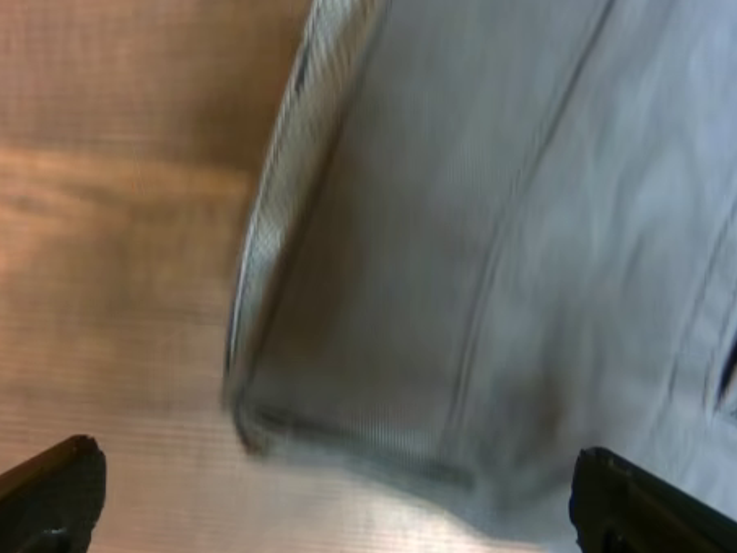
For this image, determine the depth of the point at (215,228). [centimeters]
14.0

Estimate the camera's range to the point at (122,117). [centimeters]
13.1

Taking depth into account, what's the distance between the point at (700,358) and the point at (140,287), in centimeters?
15.8

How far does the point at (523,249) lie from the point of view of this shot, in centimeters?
14.1

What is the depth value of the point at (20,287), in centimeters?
14.7

